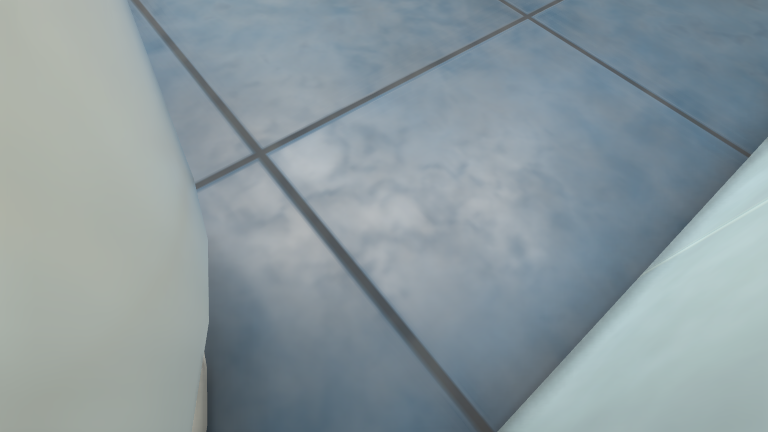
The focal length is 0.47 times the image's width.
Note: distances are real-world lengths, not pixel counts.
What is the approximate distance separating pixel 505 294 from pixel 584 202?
0.376ft

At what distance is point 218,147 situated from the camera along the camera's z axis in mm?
321

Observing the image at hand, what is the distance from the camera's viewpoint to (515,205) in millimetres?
306

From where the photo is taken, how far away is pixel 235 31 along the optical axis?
0.405 metres

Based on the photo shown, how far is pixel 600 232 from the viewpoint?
0.974 ft

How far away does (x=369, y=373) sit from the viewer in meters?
0.234

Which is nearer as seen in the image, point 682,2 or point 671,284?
point 671,284

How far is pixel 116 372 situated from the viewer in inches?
2.62

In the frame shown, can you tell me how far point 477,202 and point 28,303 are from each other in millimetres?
288

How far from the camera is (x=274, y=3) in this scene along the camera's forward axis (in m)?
0.435

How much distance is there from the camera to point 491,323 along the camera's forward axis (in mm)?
255

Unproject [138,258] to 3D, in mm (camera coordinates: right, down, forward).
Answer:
(-49, 8, 74)

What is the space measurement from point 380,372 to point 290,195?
0.495ft

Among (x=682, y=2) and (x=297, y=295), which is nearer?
(x=297, y=295)

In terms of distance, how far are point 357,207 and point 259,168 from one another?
3.56 inches

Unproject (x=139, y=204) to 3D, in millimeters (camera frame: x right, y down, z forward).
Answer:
(-49, -2, 75)

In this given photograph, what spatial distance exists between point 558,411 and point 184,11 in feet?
1.658

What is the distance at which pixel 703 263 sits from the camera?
187mm

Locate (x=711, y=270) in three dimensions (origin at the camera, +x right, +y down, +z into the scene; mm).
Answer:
(149, 25, 170)

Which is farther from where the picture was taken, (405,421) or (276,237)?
(276,237)

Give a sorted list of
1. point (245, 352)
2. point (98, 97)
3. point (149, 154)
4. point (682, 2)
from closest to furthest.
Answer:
point (98, 97), point (149, 154), point (245, 352), point (682, 2)

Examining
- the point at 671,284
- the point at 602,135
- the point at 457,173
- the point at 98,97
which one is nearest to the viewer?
the point at 98,97

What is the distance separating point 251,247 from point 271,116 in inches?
5.27
